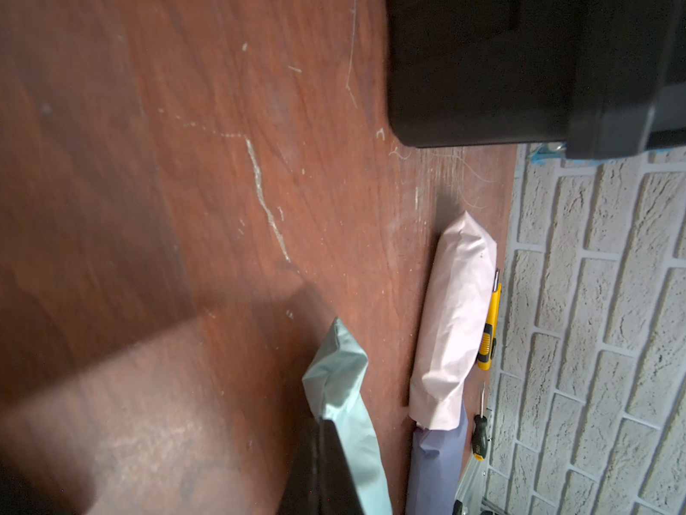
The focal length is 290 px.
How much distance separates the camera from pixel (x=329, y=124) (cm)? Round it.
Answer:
Looks like 14 centimetres.
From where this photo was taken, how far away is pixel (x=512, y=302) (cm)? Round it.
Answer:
I'd estimate 57 centimetres.
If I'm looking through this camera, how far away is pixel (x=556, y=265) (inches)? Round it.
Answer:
Roughly 20 inches.
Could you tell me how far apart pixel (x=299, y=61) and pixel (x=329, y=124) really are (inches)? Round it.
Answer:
About 1 inch, straight-line.
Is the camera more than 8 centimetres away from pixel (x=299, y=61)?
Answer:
yes
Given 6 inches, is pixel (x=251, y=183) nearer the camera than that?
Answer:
yes
